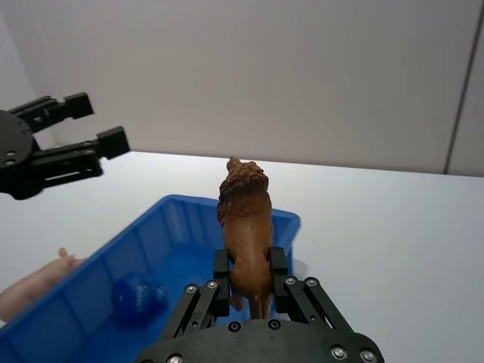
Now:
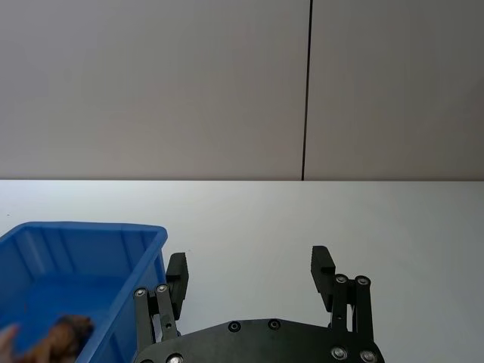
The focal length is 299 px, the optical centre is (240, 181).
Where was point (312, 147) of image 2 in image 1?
[466, 136]
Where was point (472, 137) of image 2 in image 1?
out of view
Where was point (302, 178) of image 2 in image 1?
[446, 172]
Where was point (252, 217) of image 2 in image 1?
[383, 211]
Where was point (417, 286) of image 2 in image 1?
out of view
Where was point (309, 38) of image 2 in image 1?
out of view
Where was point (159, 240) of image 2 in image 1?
[293, 228]
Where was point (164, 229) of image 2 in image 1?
[297, 216]
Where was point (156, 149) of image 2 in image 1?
[279, 130]
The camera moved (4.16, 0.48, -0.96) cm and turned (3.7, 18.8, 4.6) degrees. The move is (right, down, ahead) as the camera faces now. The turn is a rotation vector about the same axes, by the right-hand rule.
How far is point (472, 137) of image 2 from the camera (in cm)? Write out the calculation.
In image 1: out of view, so can't triangulate
Estimated depth ≈ 51.7 cm
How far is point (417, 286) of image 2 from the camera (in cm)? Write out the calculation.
In image 1: out of view, so can't triangulate
Estimated depth ≈ 32.7 cm
